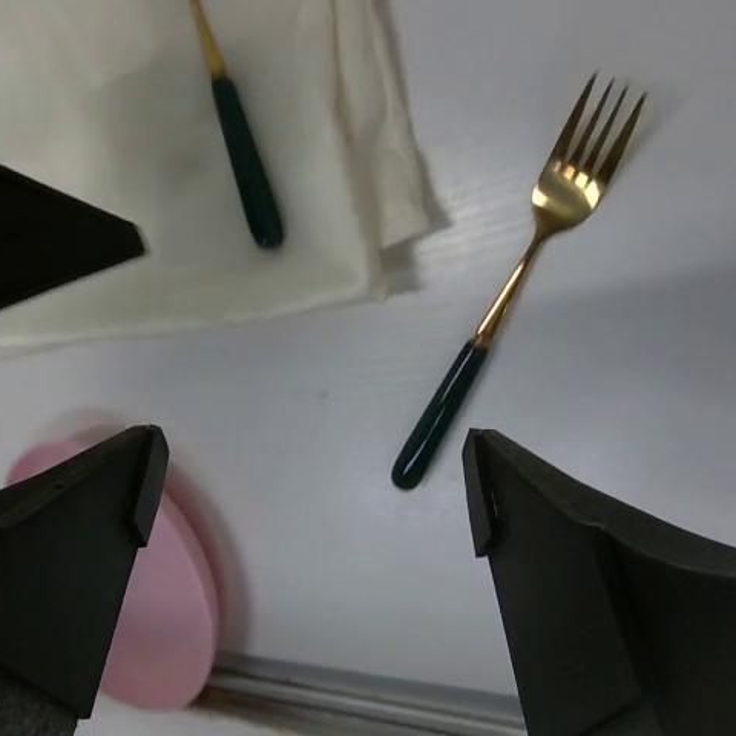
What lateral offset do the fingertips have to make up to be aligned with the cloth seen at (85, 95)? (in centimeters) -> For the cloth seen at (85, 95): 13.5 centimeters to the left.
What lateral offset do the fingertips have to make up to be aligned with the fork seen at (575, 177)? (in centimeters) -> For the fork seen at (575, 177): 9.5 centimeters to the right.
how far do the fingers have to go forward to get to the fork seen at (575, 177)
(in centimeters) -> Around 11.8 centimeters to go.
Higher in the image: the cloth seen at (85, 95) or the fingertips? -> In the image, the cloth seen at (85, 95) appears higher than the fingertips.
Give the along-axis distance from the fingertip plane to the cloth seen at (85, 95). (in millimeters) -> I'd say 244 millimeters.
